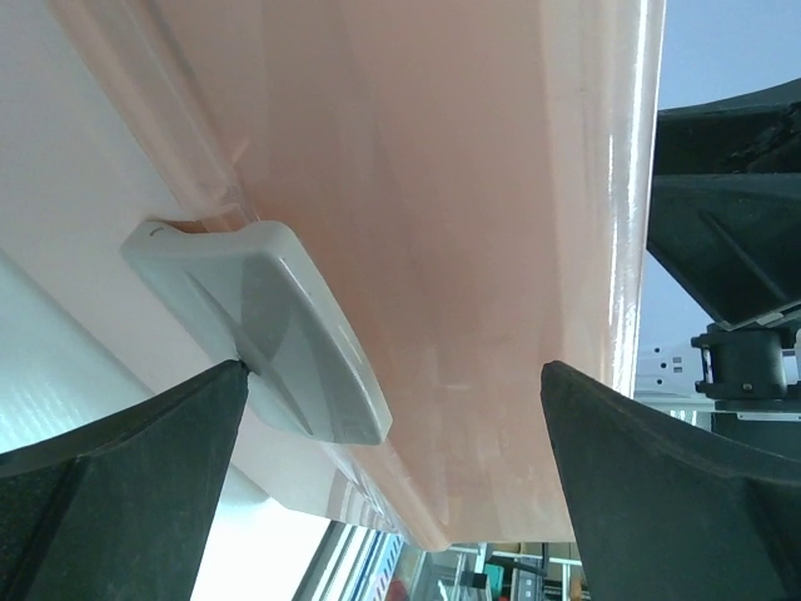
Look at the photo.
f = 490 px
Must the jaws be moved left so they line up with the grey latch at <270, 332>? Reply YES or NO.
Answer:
YES.
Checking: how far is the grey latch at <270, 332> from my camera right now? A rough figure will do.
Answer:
132 mm.
